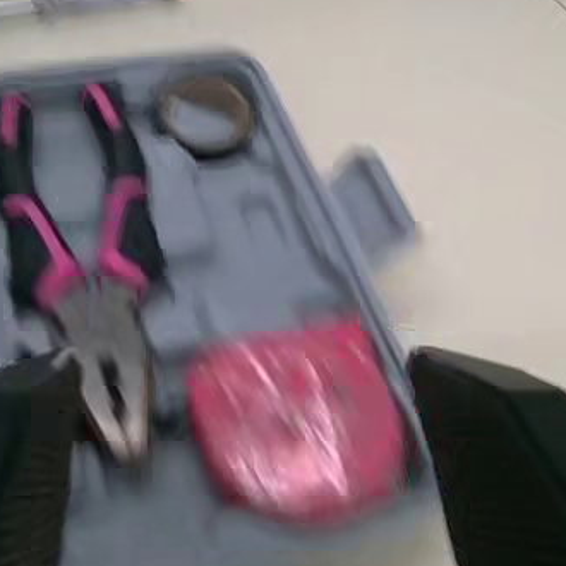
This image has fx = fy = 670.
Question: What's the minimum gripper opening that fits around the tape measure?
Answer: 5.7 centimetres

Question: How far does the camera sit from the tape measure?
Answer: 18.5 centimetres

